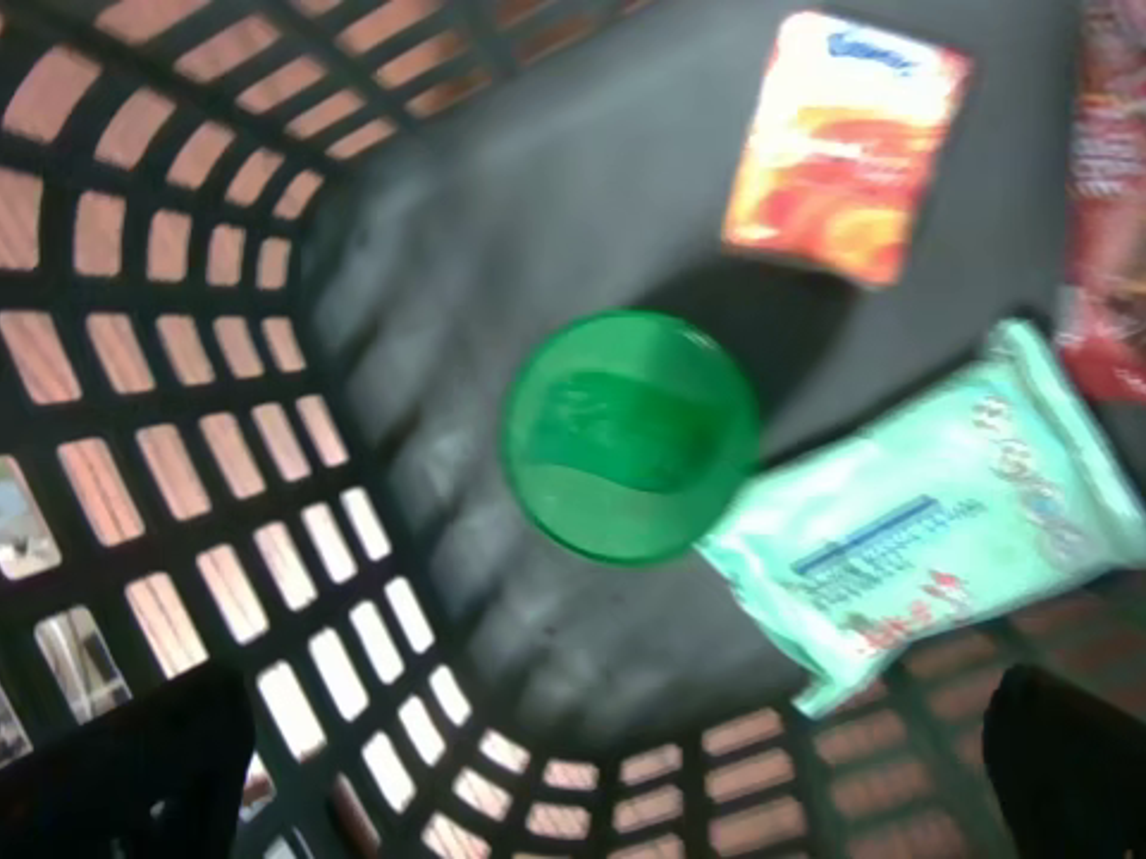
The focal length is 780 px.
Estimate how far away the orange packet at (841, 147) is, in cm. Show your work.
Real span ~ 5.5 cm
Opposite edges: (753, 121), (932, 174)
Apparent span = sqrt((932 - 753)**2 + (174 - 121)**2) = 187 px
Depth = focal length * real span / apparent span = 780 * 5.5 / 187 = 22.9 cm
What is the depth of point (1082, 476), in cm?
23.5
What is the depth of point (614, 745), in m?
0.282
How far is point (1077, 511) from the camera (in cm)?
23.4
